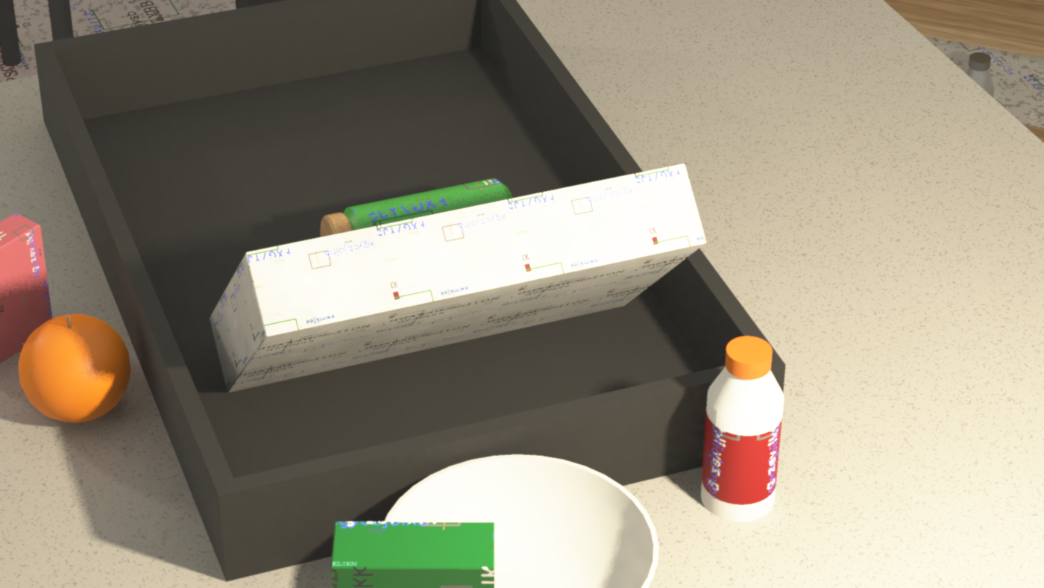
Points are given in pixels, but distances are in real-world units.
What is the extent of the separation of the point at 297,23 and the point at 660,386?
586 millimetres

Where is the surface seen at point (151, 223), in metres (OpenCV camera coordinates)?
(-0.294, -0.056, 1.933)

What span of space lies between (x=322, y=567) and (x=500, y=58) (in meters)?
0.633

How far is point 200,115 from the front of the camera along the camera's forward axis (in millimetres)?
2062

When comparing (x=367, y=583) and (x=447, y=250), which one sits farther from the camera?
(x=447, y=250)

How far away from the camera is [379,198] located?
1964mm

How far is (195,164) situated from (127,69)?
0.365 ft

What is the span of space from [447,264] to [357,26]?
0.538 metres

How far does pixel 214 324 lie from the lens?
175.6 cm

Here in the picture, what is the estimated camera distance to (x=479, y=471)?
1.618 meters

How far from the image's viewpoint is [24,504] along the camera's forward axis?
5.469ft

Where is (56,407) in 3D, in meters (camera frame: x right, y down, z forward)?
(-0.325, 0.079, 1.702)

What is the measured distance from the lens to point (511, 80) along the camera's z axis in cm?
209.2

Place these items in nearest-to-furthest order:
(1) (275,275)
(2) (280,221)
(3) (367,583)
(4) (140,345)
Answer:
1. (3) (367,583)
2. (1) (275,275)
3. (4) (140,345)
4. (2) (280,221)

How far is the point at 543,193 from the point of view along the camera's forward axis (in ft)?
5.382

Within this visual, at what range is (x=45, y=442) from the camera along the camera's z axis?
172.1 centimetres

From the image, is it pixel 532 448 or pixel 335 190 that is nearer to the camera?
pixel 532 448
